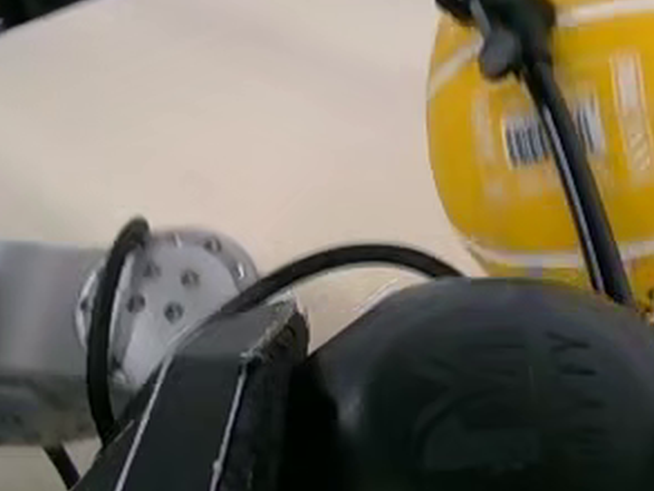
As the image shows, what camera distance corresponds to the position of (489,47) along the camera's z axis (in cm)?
21.8

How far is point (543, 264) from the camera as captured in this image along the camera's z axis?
0.264 metres

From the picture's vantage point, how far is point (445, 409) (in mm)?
77

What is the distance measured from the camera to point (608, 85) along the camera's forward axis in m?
0.227

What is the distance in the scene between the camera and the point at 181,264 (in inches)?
10.72

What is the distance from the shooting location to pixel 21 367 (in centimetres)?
26.3

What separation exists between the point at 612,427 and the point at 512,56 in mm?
156

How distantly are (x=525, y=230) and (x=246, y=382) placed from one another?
0.198 meters

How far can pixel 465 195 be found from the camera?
0.275 meters

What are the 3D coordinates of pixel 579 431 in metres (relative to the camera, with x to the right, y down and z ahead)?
(0.021, 0.016, 0.073)

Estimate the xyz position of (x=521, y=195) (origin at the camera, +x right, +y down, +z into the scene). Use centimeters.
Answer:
(5.7, -1.5, 25.5)

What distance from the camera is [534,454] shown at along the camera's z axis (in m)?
0.072

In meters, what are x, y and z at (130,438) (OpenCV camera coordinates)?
(-0.015, 0.015, 0.069)

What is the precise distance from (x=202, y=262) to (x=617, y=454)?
0.212 meters

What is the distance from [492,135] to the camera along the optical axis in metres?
0.256
